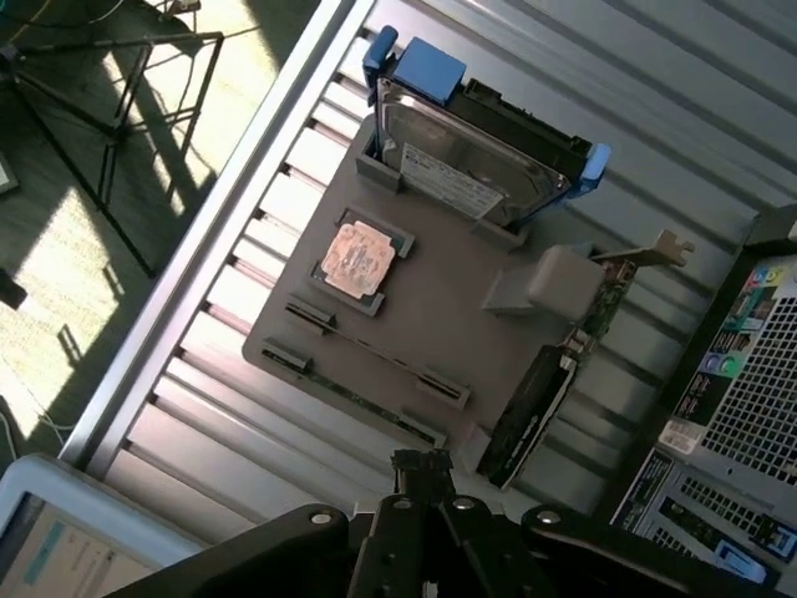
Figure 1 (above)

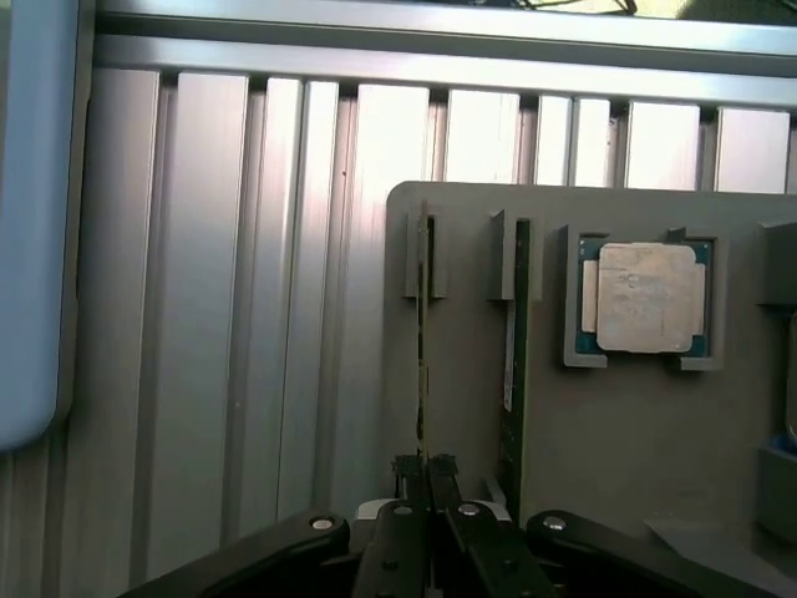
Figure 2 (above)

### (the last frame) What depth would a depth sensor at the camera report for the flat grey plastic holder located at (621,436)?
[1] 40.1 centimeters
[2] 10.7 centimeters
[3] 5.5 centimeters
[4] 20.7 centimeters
[4] 20.7 centimeters

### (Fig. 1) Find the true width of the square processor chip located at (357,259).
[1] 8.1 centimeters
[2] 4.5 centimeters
[2] 4.5 centimeters

